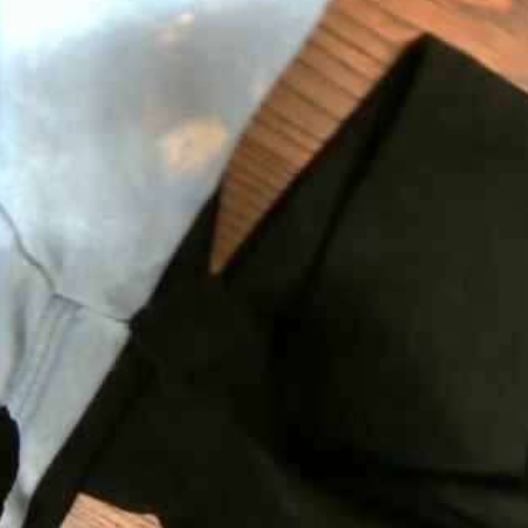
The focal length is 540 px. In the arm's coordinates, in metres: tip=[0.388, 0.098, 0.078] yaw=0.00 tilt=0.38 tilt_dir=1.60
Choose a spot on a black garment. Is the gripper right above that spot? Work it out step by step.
Black garment: pixel (477, 286)
Going straight down, the gripper lands at: (276, 327)
Error right in the image ≈ 0.067 m
Error up in the image ≈ 0.015 m
Image right, in the arm's axes = (cos(yaw), sin(yaw)) = (cos(0.00), sin(0.00)) = (1.000, 0.000)
Image up, in the arm's axes = (-sin(yaw), cos(yaw)) = (0.000, 1.000)
Move = error right × image right + error up × image up = 0.067 × (1.000, 0.000) + 0.015 × (0.000, 1.000) = (0.067, 0.015) m
Goal = tip + move = (0.388, 0.098) + (0.067, 0.015) = (0.455, 0.113) m
Length of the move = √(0.067² + 0.015²) = 0.069 m
Lined up (within 0.02 m)? 0.069 ≥ 0.02, so no
